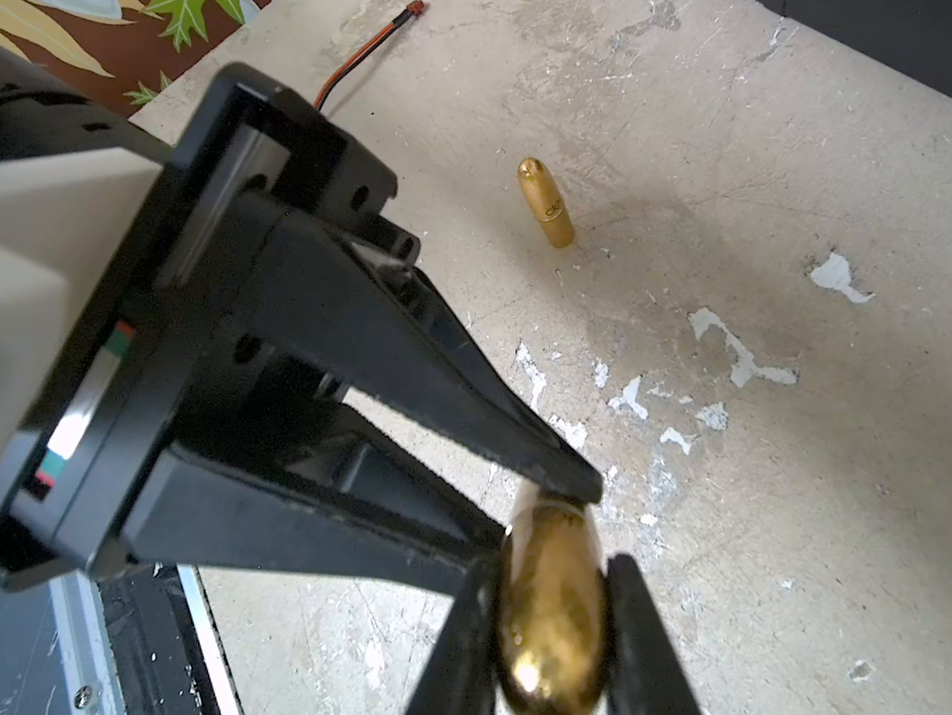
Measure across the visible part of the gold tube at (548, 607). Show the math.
True size: about 1.5 cm
Edge pixels: (497, 607), (605, 607)
Size in the image = 605 - 497 = 108 px
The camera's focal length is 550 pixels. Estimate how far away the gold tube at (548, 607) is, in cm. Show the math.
Distance from the camera = focal length * true size / size in the image = 550 * 1.5 / 108 = 7.6 cm
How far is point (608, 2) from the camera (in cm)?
43.0
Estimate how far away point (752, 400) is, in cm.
28.3
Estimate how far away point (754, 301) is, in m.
0.303
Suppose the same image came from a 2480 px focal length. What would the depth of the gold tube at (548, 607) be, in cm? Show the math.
Distance from the camera = focal length * true size / size in the image = 2480 * 1.5 / 108 = 34.4 cm
